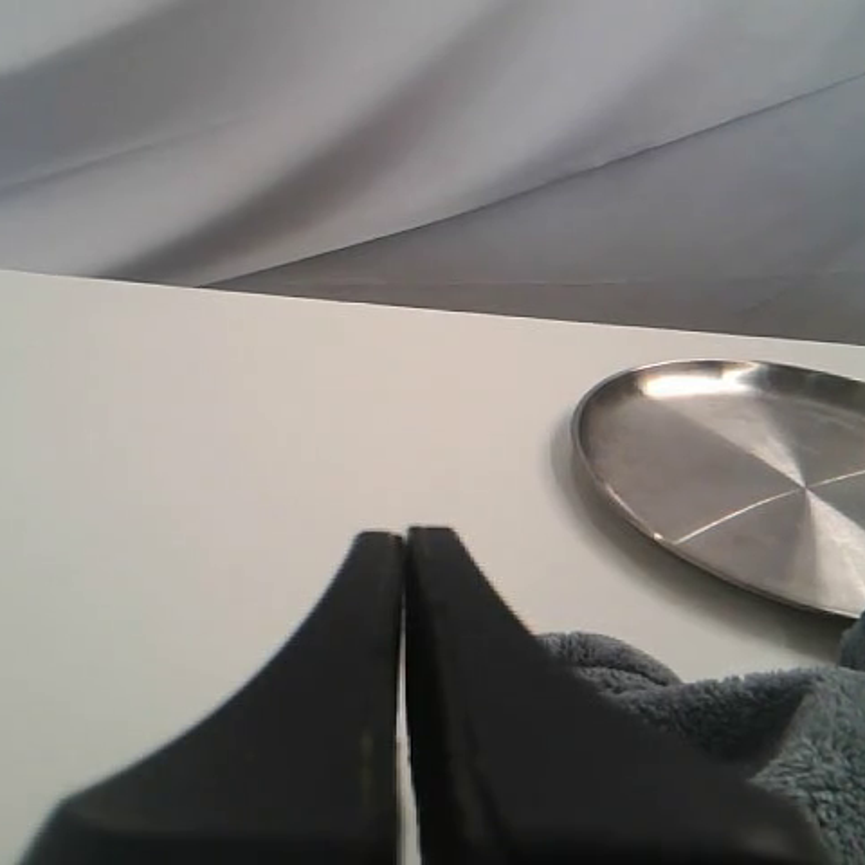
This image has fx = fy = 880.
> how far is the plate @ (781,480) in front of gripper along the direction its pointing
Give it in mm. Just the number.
349
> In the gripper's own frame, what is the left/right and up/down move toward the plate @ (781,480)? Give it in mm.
right by 211; down by 149
